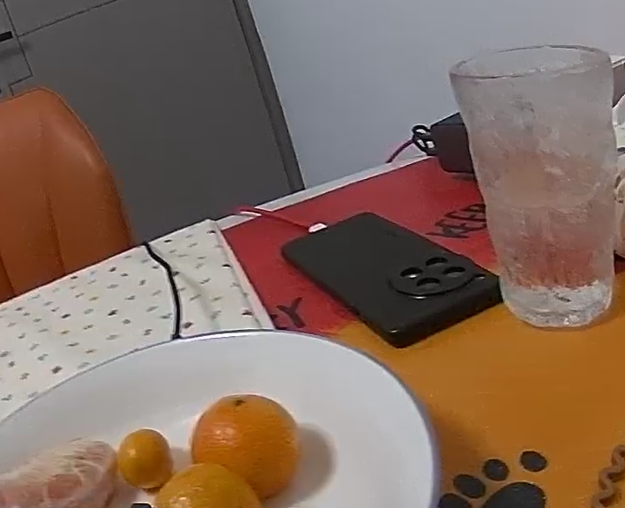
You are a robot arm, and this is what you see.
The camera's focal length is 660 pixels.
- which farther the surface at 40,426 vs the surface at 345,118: the surface at 345,118
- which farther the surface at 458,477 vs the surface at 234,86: the surface at 234,86
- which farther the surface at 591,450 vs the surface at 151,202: the surface at 151,202
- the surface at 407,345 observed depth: 33 cm
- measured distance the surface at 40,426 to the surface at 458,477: 19 cm
